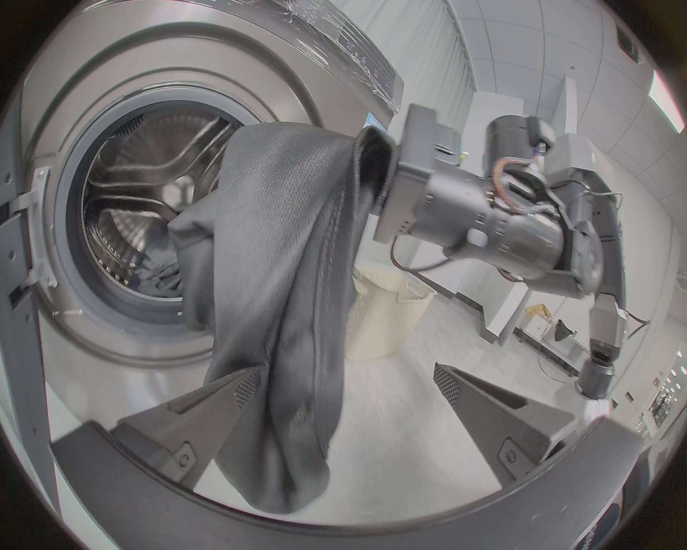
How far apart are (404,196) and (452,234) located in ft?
0.150

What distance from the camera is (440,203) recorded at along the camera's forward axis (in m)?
0.094

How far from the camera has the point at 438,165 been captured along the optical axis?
9.6cm

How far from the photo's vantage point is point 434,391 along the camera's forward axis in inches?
26.54

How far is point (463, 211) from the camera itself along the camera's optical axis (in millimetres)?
93

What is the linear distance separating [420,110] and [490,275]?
9.004 ft

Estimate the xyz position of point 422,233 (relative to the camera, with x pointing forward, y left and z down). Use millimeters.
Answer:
(110, -51, -26)

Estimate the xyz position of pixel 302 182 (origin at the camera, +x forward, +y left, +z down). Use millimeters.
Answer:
(88, 21, -47)

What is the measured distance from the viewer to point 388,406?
1.823 ft

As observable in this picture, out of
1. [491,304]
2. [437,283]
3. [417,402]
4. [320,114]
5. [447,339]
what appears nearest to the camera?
[320,114]

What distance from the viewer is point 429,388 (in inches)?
27.06

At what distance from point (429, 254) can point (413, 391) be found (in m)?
1.935

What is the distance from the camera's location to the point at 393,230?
11.4cm

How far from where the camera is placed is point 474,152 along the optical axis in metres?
1.698

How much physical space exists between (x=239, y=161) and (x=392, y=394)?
0.776m

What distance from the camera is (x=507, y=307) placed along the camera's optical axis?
127.2 centimetres

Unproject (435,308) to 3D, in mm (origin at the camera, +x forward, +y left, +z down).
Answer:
(1644, -883, 319)

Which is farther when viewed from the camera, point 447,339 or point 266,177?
point 447,339

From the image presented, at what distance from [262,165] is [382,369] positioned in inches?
32.03

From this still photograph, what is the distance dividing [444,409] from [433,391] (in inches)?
3.84

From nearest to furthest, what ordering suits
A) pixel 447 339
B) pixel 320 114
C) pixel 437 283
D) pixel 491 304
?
1. pixel 320 114
2. pixel 447 339
3. pixel 491 304
4. pixel 437 283

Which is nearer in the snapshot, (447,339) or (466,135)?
(447,339)
